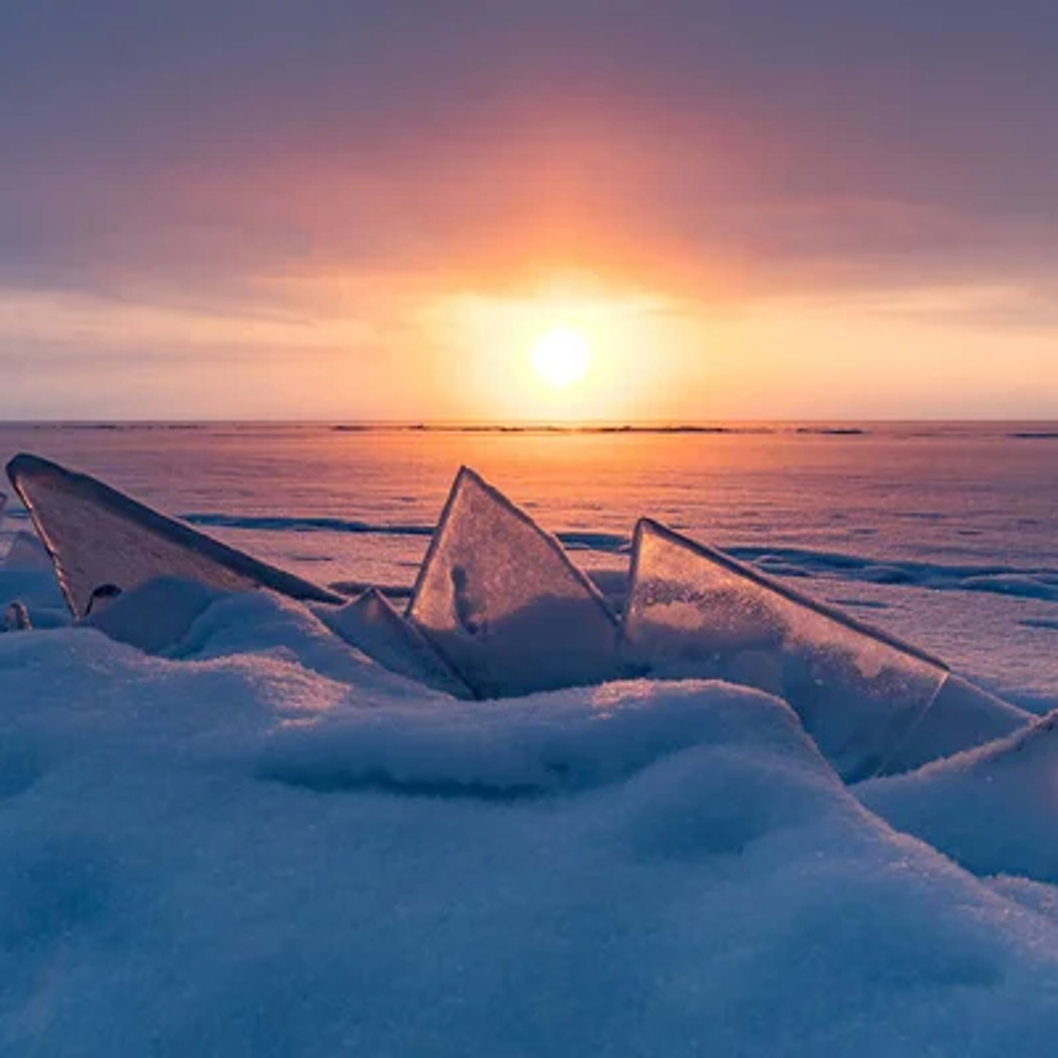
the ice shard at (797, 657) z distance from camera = 302 cm
